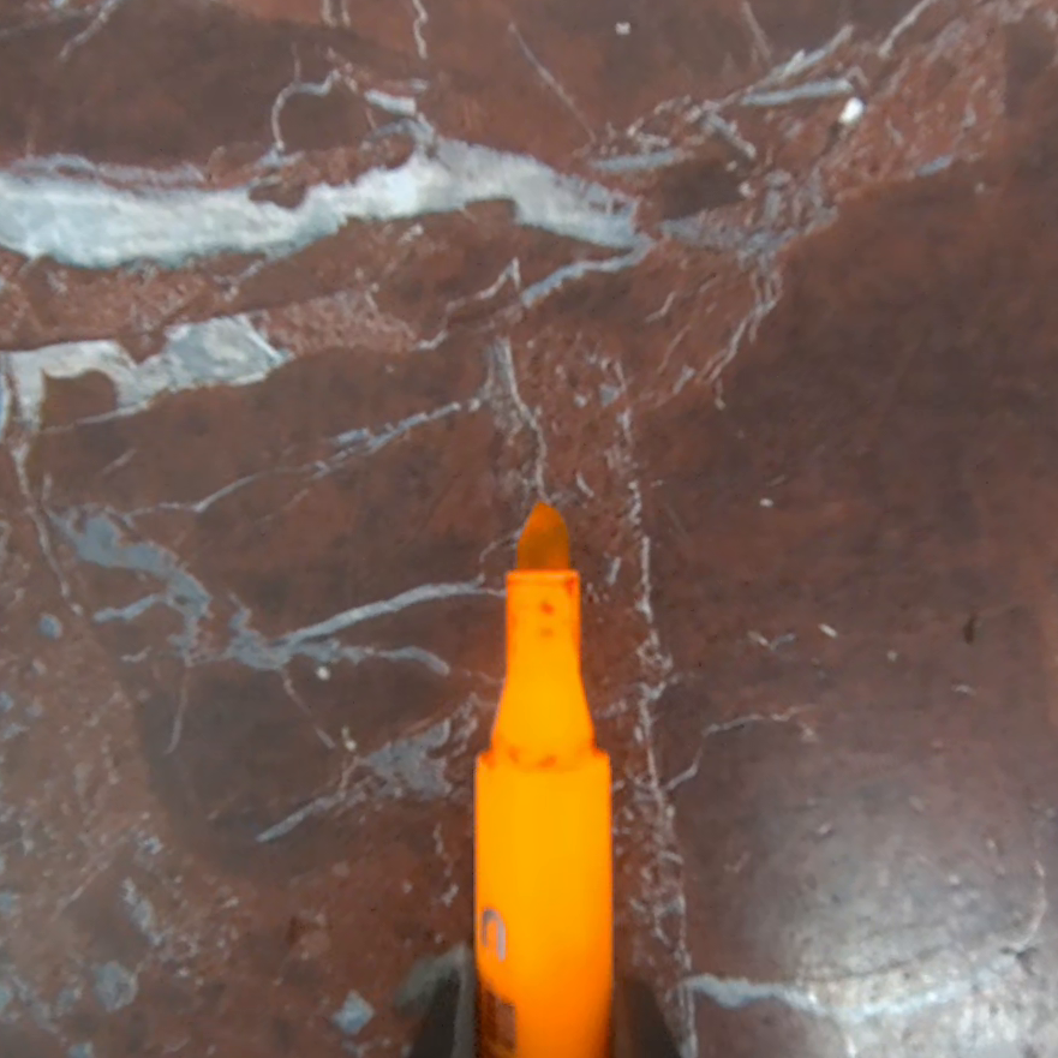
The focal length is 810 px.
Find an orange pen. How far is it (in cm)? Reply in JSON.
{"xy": [544, 777], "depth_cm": 8.4}
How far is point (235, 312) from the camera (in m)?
0.099
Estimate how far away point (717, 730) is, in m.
0.097
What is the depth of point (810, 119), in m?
0.096
